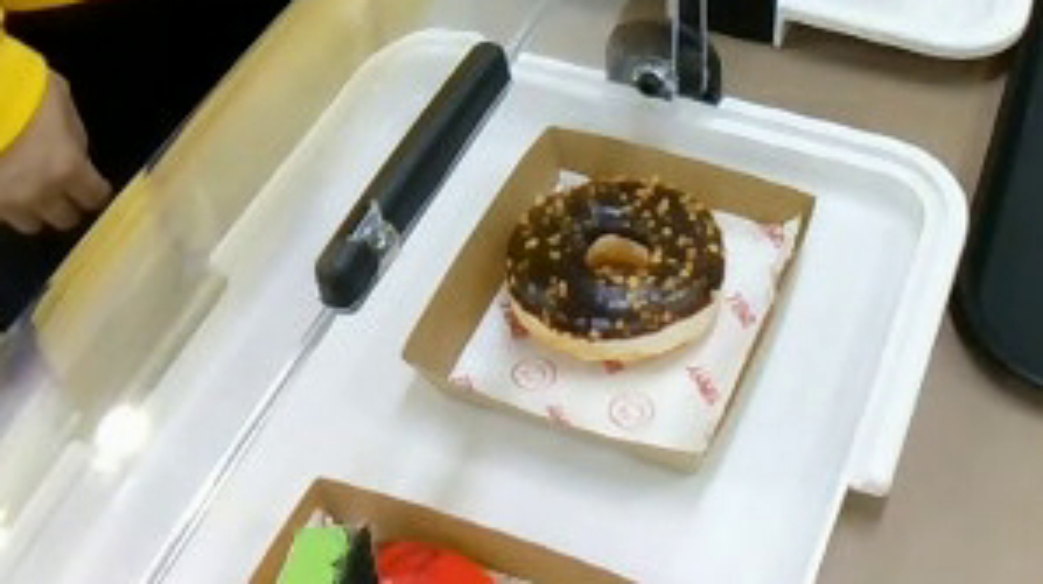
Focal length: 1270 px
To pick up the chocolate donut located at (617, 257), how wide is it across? About 0.089m.
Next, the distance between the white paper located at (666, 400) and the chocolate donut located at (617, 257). About 0.064m.
